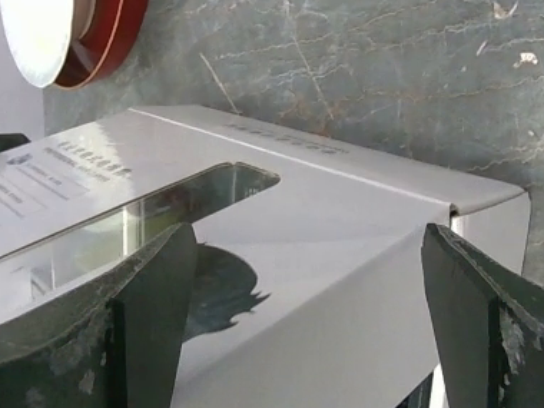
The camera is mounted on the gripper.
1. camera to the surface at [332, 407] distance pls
Around 17.9 centimeters.
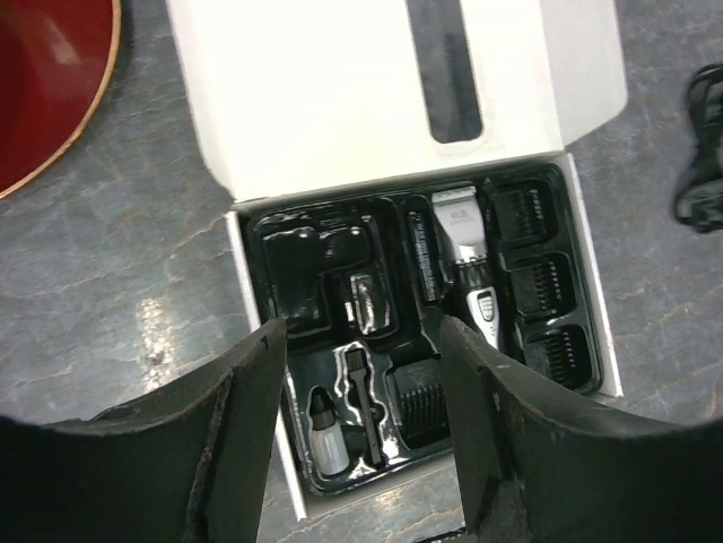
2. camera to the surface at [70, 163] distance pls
Around 30.4 centimeters.
